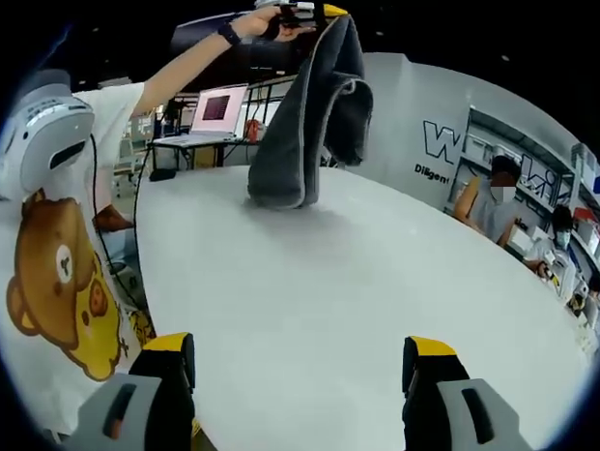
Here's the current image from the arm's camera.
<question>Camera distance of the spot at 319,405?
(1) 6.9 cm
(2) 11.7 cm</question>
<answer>2</answer>
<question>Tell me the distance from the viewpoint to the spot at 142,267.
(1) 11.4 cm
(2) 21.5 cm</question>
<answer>2</answer>
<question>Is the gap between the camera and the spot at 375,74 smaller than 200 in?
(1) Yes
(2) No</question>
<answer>1</answer>
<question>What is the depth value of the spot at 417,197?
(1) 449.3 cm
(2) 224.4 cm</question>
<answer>2</answer>
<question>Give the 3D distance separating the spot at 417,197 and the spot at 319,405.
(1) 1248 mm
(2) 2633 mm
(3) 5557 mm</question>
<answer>2</answer>
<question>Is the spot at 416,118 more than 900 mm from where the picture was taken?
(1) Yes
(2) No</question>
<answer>1</answer>
